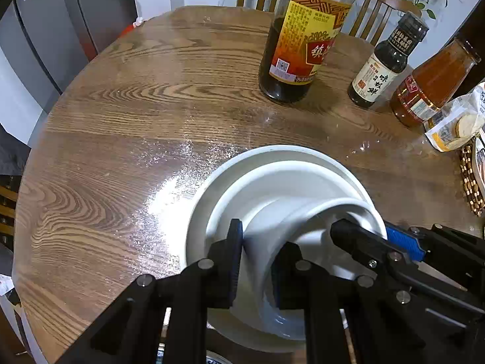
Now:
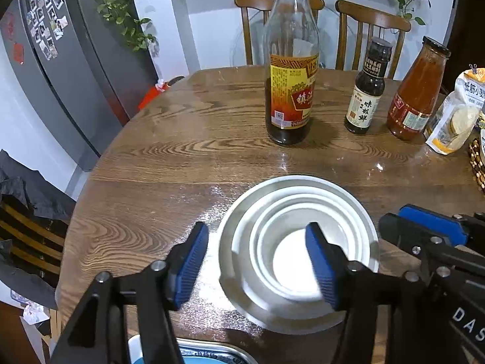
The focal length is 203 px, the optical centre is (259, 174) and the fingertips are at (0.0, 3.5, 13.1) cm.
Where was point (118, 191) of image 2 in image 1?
[70, 145]
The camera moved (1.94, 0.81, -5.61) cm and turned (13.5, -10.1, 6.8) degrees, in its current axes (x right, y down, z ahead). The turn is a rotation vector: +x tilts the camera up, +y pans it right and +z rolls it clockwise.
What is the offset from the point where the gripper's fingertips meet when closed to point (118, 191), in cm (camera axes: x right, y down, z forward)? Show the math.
In image 1: (70, 145)
Lens distortion: too large to triangulate
Depth ≈ 26.1 cm
Right of the camera ≈ -22.3 cm
Down from the camera ≈ 2.6 cm
Offset = (right, down, depth) - fingertips = (-22.3, 2.6, 26.1) - (0.0, 3.5, 13.1) = (-22.3, -0.9, 13.0) cm
Between the fingers? no
